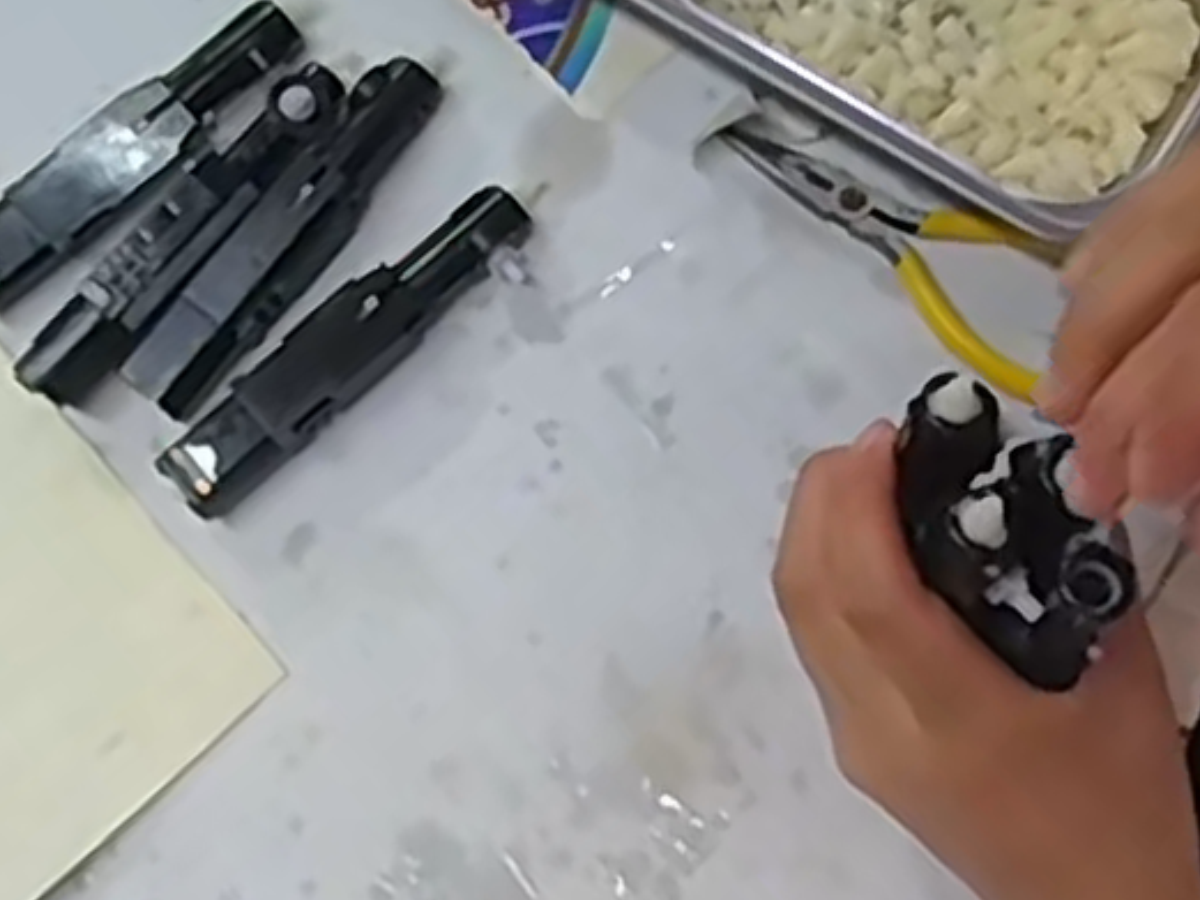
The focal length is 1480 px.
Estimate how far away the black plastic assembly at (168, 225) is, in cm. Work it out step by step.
Edge pixels: (324, 66), (42, 396)
True size ≈ 12.2 cm
Size in pixels = √((324 − 42)² + (396 − 66)²) = 434 px
Distance from the camera = focal length × true size ÷ size in pixels = 1480 × 12.2 ÷ 434 = 41.6 cm
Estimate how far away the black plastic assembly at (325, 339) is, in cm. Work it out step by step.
Edge pixels: (182, 494), (512, 194)
True size ≈ 12.4 cm
Size in pixels = √((512 − 182)² + (494 − 194)²) = 446 px
Distance from the camera = focal length × true size ÷ size in pixels = 1480 × 12.4 ÷ 446 = 41.1 cm
